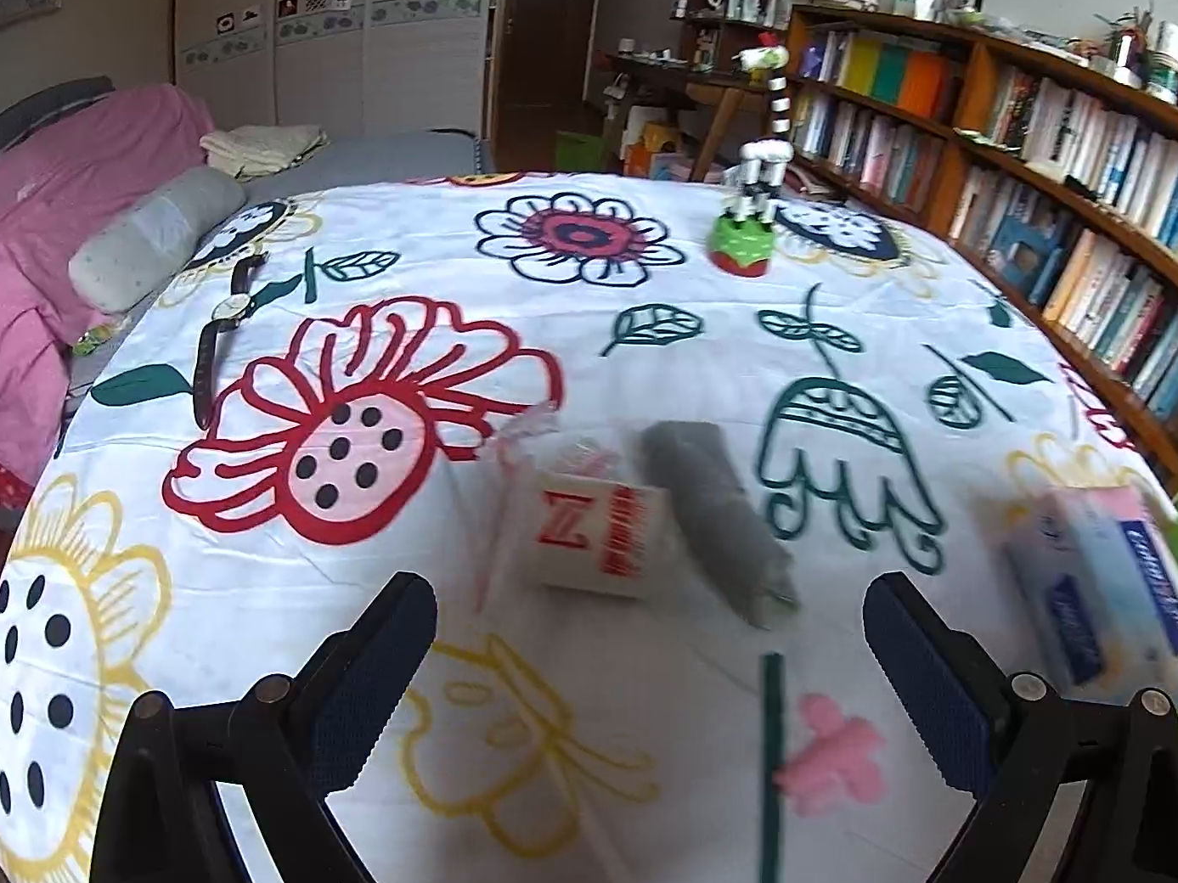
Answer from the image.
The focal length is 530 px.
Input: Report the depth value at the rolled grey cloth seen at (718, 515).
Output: I'd say 7.1 inches.
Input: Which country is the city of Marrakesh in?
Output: Morocco
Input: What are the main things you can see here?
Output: There is a flowery white cloth with a watch, a striped toy, a small white packet, a grey item and a pastel box on it, with bookshelves and a bed behind.
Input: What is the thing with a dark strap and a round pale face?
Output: A wristwatch
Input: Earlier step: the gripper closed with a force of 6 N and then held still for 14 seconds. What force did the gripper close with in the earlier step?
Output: It closed with a force of 6 N.
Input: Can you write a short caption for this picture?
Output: A two-fingered gripper reaches over a flower-patterned cloth with small items on it, in a room lined with books.
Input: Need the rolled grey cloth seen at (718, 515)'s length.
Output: About 3.4 inches.
